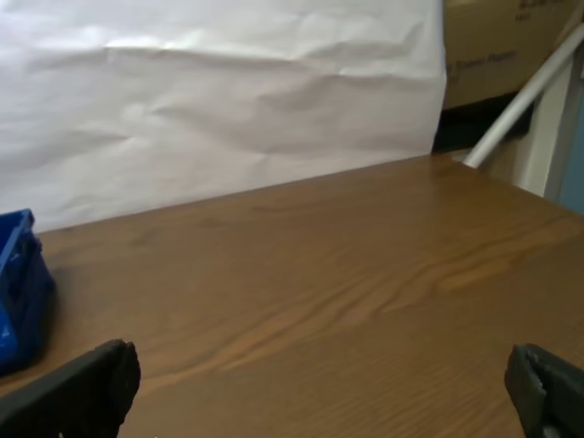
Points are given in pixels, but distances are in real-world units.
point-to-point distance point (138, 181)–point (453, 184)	18.7 in
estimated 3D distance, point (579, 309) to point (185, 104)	20.2 in
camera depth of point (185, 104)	21.6 in
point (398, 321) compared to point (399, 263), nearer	point (398, 321)
